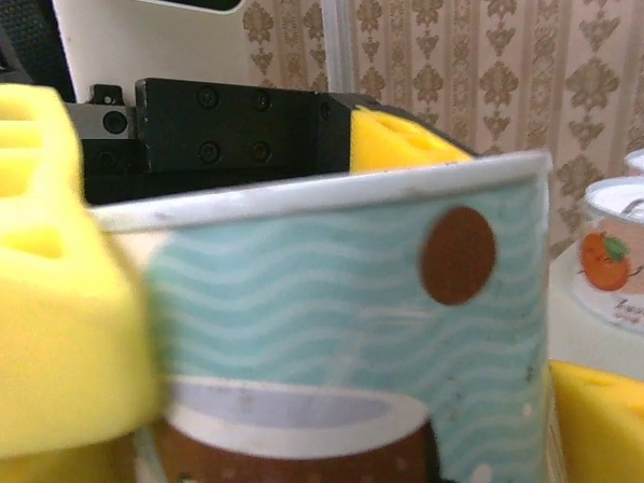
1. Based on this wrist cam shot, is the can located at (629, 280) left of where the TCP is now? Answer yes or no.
No.
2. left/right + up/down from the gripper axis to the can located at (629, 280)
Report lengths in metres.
right by 0.14 and down by 0.04
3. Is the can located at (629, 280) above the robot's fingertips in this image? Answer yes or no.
Yes.
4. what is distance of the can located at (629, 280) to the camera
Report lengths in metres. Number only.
0.21
